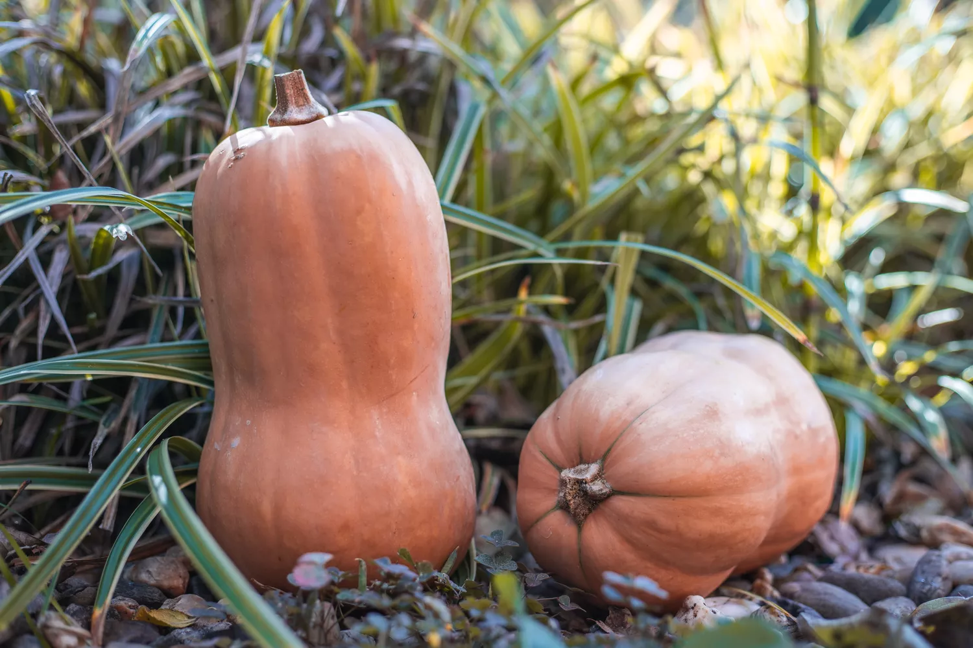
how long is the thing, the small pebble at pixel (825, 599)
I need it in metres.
I'd say 0.044 m.
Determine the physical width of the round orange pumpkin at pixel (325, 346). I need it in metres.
Somewhere near 0.104 m.
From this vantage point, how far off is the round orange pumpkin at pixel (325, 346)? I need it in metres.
Around 0.456 m.
